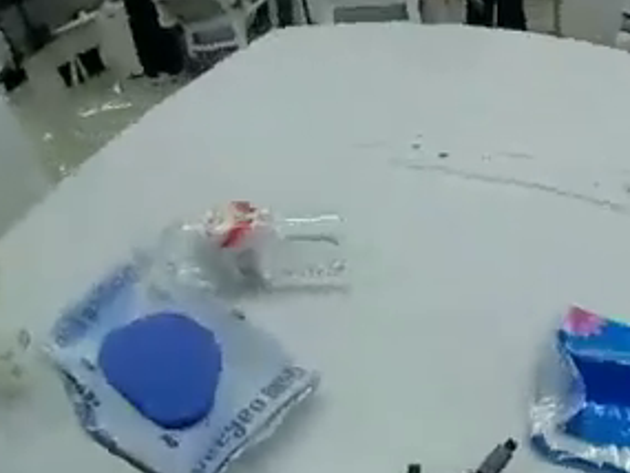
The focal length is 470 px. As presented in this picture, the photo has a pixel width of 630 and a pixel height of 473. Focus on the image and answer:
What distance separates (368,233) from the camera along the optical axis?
1.283ft

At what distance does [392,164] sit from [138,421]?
34.1cm

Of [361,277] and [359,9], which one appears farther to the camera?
[359,9]

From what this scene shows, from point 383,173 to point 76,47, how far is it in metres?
5.305

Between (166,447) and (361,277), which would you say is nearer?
(166,447)

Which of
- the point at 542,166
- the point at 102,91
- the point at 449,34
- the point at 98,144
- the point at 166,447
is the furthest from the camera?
the point at 102,91

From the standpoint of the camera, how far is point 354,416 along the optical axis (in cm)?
25.9

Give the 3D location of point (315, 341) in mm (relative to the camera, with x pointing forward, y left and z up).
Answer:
(308, 0, -70)

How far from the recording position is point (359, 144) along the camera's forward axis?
518 mm

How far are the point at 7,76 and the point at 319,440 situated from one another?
623.9 centimetres

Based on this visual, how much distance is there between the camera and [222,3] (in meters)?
2.475

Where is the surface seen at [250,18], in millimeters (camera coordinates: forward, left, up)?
(2592, 338, 1334)

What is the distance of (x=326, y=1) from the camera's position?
89.57 inches

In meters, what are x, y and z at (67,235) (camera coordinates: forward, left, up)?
(0.489, 0.283, 0.012)

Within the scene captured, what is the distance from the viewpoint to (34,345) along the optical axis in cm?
35.2

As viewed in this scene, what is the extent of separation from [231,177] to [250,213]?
17.5cm

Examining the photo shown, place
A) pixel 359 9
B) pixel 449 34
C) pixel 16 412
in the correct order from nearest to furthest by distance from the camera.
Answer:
pixel 16 412, pixel 449 34, pixel 359 9

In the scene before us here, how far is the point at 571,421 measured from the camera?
220 millimetres

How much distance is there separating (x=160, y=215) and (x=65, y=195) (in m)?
0.210

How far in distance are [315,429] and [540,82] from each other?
0.607 meters

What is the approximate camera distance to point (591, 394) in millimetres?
225

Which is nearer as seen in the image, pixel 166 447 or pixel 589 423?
pixel 589 423

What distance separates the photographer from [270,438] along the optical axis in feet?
0.833
